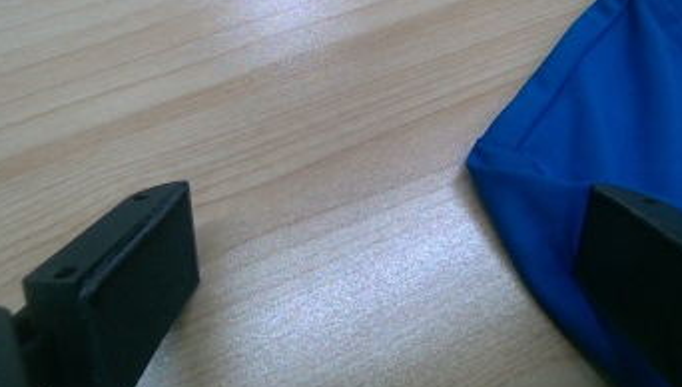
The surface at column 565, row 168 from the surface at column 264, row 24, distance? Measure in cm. 9.7
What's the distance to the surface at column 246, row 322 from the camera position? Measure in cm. 9.5
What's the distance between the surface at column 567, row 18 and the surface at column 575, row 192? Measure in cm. 7.6
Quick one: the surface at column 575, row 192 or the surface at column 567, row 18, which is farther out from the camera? surface at column 567, row 18
